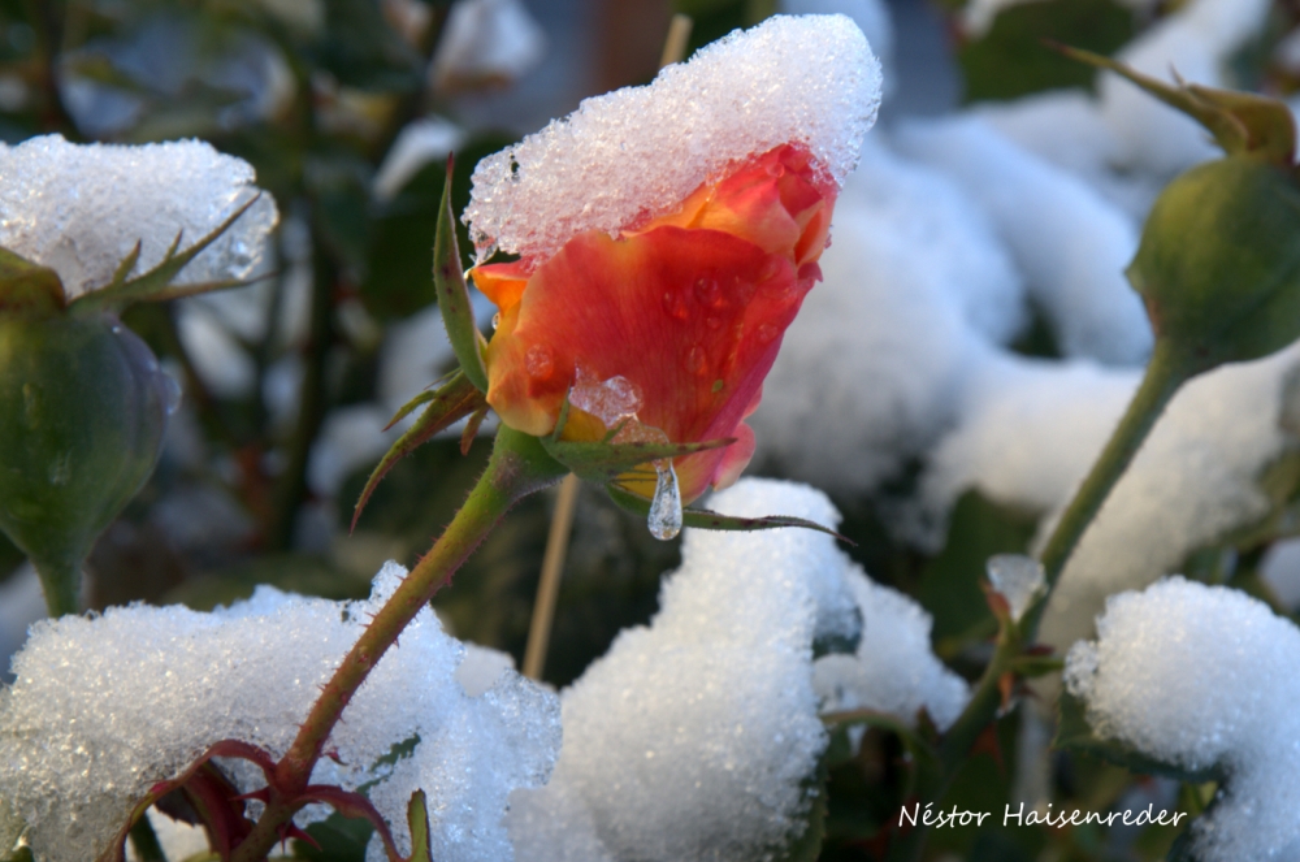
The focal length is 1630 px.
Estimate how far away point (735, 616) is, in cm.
23.4
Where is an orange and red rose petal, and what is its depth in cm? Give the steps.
Position in the image: (650, 336)
Endpoints: (489, 349), (793, 317)
Size in the image = √((793 − 489)² + (349 − 317)²) = 306 px
Real size ≈ 3.0 cm
Depth = focal length × real size ÷ size in the image = 1630 × 3.0 ÷ 306 = 16.0 cm
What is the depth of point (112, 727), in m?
0.180
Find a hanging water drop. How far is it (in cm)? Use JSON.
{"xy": [666, 503], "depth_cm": 15.9}
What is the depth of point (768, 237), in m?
0.155
